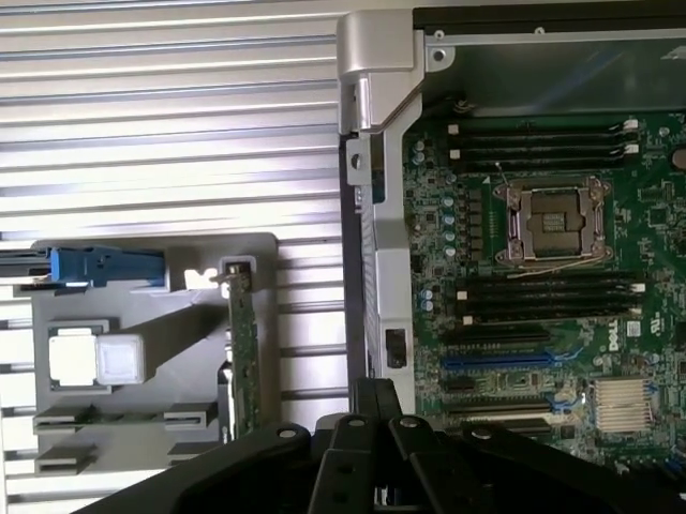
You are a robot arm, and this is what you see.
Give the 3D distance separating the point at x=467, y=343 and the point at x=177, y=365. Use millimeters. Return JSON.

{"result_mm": 253}

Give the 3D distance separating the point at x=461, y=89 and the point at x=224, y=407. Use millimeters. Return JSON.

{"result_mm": 284}

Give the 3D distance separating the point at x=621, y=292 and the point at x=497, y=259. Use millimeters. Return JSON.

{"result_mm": 109}

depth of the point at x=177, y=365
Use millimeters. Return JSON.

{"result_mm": 374}

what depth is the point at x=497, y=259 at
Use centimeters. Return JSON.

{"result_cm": 35.7}

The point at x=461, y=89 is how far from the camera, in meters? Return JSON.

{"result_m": 0.301}

